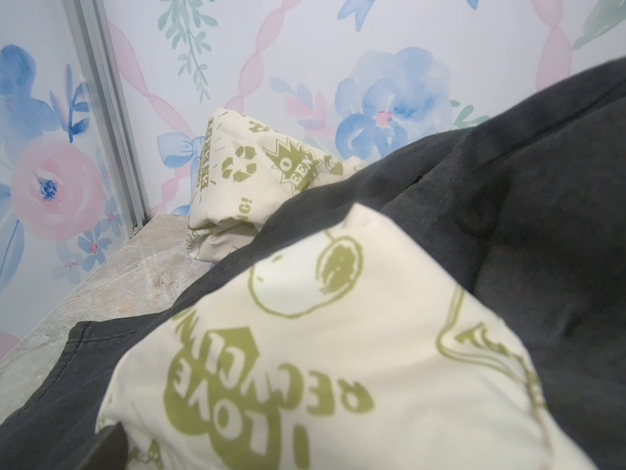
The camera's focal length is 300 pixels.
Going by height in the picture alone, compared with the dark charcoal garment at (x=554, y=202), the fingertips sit lower.
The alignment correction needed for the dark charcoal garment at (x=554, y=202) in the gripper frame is 0.09 m right and 0.06 m up.
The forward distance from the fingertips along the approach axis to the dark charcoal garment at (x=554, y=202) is 0.03 m.
